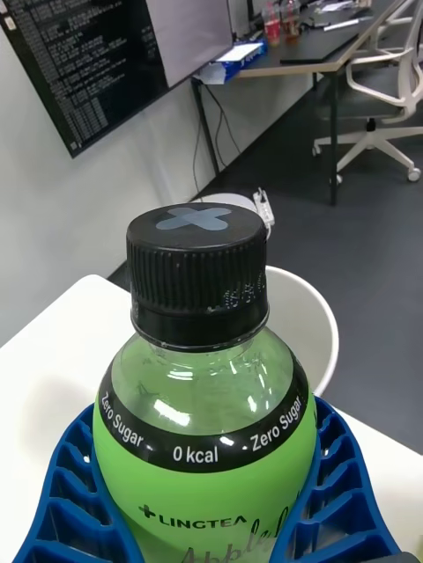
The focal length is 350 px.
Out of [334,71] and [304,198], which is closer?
[334,71]

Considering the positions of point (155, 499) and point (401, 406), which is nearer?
point (155, 499)

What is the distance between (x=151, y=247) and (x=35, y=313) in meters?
1.83

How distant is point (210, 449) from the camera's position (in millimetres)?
87

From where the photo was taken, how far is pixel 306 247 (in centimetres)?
176.5

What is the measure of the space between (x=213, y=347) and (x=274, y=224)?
1.94 metres

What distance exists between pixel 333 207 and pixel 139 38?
49.53 inches

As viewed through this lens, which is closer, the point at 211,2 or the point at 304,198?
the point at 211,2

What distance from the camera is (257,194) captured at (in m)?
2.14

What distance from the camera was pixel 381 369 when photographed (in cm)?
123.7

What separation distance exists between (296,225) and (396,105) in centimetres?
74.6

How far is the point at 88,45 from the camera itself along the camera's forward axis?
3.878 ft

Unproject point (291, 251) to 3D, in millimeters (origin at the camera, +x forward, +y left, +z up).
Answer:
(1776, -424, 175)

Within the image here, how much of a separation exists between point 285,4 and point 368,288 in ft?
5.28

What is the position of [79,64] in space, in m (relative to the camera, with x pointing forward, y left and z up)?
(1.180, 0.445, 0.764)

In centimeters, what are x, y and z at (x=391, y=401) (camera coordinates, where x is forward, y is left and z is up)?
(115.7, -61.9, -39.4)

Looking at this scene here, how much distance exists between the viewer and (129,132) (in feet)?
5.88

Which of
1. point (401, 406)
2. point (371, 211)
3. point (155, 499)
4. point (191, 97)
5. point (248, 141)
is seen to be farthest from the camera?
point (248, 141)

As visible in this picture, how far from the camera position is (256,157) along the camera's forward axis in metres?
2.53

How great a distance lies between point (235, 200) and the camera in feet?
7.00

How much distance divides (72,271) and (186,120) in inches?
44.21

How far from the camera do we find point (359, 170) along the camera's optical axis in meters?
2.11

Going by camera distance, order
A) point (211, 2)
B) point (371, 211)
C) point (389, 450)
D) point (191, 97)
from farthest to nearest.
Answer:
point (191, 97), point (371, 211), point (211, 2), point (389, 450)
